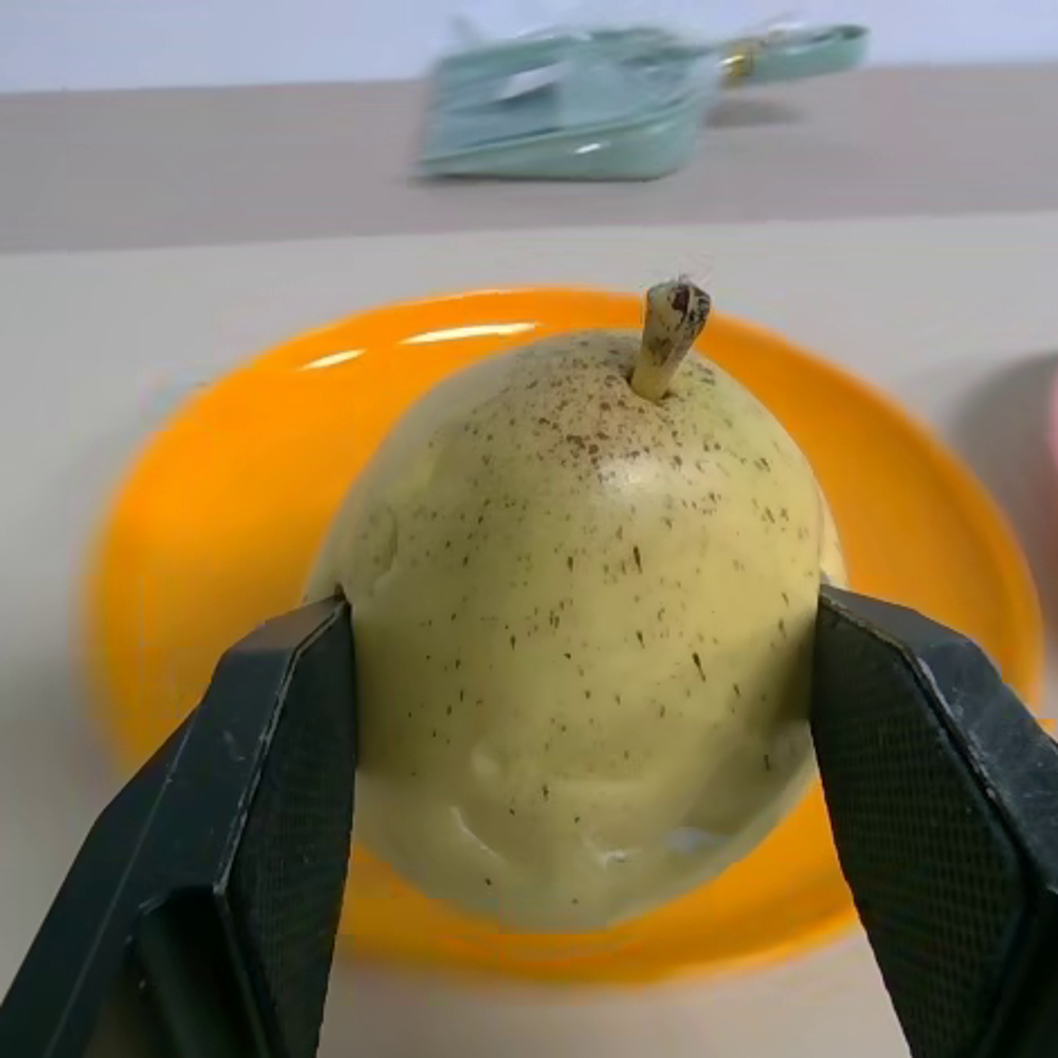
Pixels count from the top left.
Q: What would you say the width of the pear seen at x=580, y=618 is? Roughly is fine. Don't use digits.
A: two inches
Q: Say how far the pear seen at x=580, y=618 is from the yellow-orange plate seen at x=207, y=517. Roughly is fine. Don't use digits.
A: six inches
